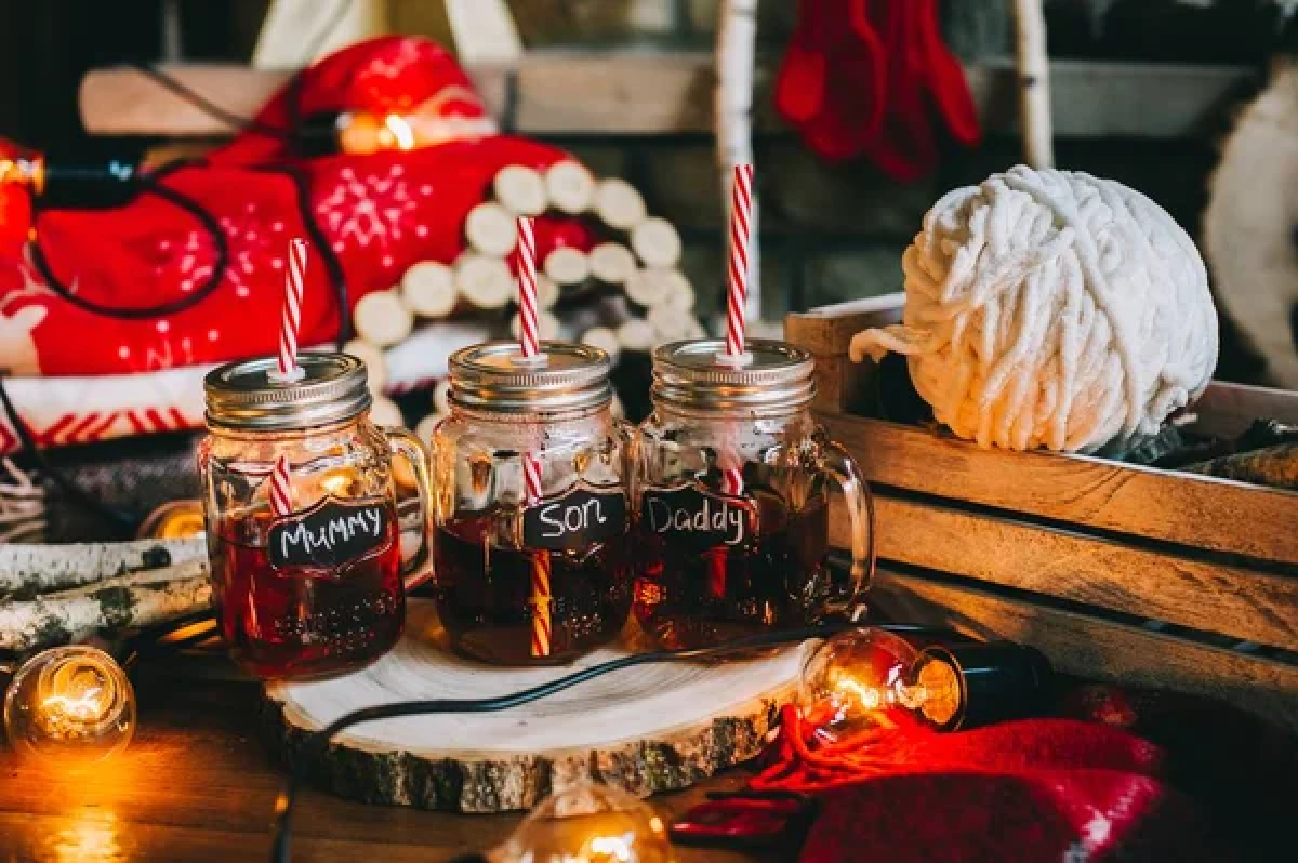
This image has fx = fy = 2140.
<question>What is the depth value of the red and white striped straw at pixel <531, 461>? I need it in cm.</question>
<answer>92.2 cm</answer>
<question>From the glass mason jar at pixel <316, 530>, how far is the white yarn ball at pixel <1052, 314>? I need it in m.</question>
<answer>0.334 m</answer>
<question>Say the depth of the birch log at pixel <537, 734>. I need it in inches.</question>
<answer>35.0 in</answer>
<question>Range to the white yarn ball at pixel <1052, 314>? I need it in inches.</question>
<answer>37.2 in</answer>
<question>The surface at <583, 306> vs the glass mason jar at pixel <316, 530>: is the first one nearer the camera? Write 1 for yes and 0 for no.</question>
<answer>0</answer>
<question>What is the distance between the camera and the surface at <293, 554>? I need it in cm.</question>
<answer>90.8 cm</answer>
